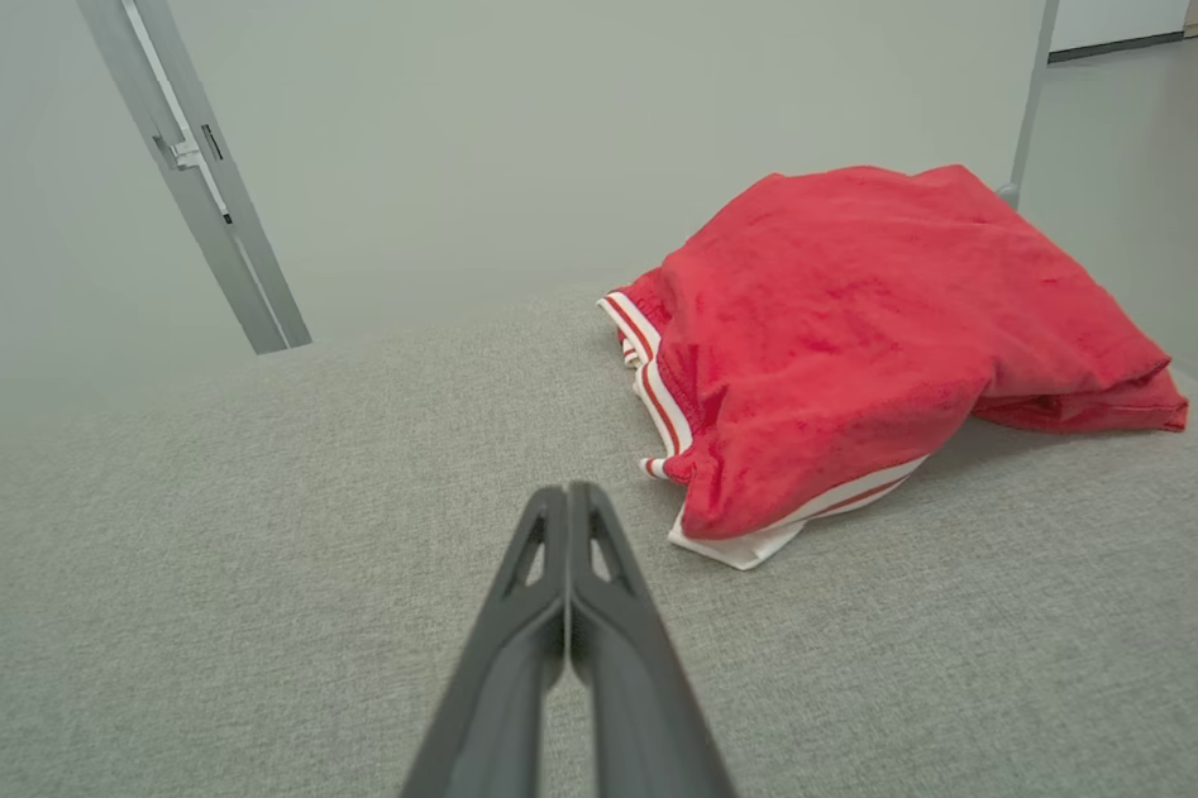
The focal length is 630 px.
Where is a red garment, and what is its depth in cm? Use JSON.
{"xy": [867, 311], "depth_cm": 23.5}
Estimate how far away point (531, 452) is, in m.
0.294
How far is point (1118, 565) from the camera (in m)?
0.202
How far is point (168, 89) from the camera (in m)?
0.632
